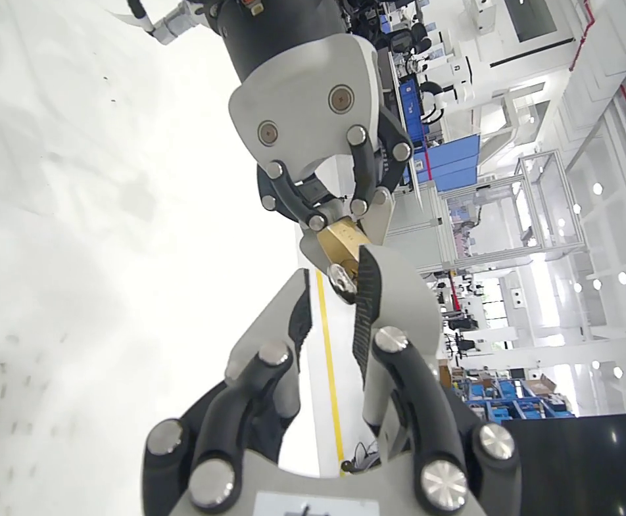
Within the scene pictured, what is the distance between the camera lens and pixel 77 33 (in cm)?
30.0

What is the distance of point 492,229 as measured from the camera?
336.0 centimetres

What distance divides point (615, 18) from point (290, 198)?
20.320ft

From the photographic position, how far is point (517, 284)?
19.368 ft

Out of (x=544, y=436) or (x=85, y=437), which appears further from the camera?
(x=544, y=436)

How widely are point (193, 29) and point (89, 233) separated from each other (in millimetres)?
357

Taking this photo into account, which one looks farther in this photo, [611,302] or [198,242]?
[611,302]

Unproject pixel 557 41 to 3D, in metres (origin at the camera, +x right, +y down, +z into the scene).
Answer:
(4.300, -3.819, 5.165)

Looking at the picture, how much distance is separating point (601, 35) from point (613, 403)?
5.750 metres

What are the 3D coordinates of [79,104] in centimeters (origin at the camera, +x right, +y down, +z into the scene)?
(-21.8, -14.5, 29.3)

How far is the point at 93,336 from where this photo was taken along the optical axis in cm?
26.5

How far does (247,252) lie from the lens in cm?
47.7

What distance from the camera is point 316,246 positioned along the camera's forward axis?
169mm

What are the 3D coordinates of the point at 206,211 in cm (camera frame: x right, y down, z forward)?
(-13.4, -6.1, 41.7)

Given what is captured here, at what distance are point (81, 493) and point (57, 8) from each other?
43.0cm

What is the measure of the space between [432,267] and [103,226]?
3.297m

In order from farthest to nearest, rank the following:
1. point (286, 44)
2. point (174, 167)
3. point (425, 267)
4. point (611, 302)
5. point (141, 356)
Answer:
point (611, 302)
point (425, 267)
point (174, 167)
point (141, 356)
point (286, 44)

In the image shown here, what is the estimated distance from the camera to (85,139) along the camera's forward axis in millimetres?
293

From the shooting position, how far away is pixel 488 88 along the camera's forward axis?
5.650 m

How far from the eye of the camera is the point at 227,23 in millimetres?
147

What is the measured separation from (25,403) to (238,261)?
28.3 centimetres

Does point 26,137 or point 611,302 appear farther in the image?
point 611,302

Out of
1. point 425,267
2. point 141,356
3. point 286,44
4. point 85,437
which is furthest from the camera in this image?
point 425,267
